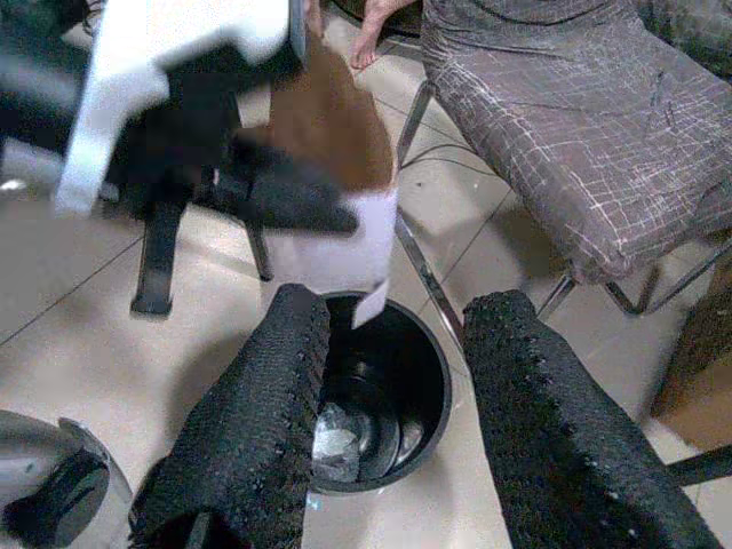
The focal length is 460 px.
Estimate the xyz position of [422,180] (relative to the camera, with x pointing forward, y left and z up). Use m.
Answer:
(1.080, -0.135, 0.204)

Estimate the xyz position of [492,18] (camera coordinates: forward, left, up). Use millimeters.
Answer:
(676, -187, 363)

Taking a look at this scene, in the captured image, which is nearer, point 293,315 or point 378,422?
point 293,315

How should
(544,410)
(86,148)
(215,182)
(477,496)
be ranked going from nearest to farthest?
(544,410)
(86,148)
(215,182)
(477,496)

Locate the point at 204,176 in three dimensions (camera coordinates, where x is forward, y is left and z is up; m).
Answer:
(0.180, 0.062, 0.035)

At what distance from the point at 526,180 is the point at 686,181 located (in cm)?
18.5

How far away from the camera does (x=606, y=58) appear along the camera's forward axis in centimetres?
69.1

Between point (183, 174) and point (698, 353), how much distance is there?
933mm

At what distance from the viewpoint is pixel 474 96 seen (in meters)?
0.63

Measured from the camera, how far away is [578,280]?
0.53 meters

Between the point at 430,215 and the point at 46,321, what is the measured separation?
0.78 m

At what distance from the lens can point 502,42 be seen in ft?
2.24

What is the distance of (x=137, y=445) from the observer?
0.73 m

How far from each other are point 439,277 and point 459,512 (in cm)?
42.4

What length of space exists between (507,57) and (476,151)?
156 mm

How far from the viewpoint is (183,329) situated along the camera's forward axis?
0.85 m

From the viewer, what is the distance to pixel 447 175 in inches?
43.19

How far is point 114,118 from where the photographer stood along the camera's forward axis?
5.20 inches

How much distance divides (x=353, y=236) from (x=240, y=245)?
770 mm

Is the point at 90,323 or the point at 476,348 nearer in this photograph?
the point at 476,348

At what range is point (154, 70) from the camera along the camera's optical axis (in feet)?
0.41

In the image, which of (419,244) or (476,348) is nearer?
(476,348)

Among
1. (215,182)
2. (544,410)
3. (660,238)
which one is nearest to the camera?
(544,410)
